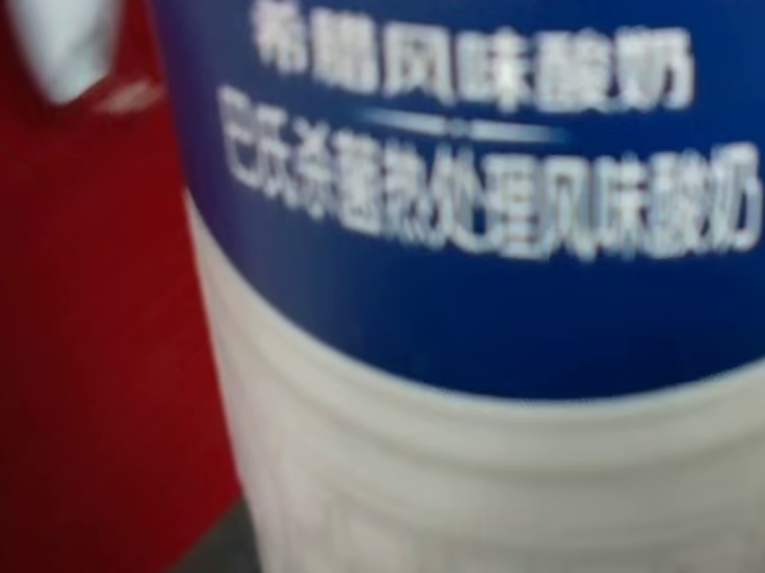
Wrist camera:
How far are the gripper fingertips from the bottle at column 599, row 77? ~7.4 centimetres.
